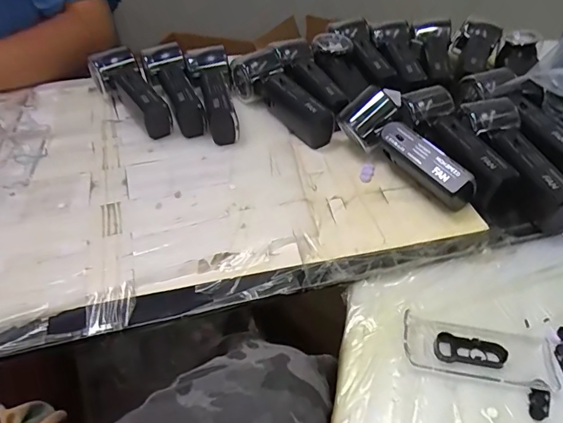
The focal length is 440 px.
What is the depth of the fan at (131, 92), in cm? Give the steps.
Edge pixels: (102, 51), (161, 138)
Actual size: about 12.9 cm
Size in the image = sqrt((161 - 102)^2 + (138 - 51)^2) = 105 px
Distance from the camera = focal length * actual size / size in the image = 440 * 12.9 / 105 = 54.1 cm
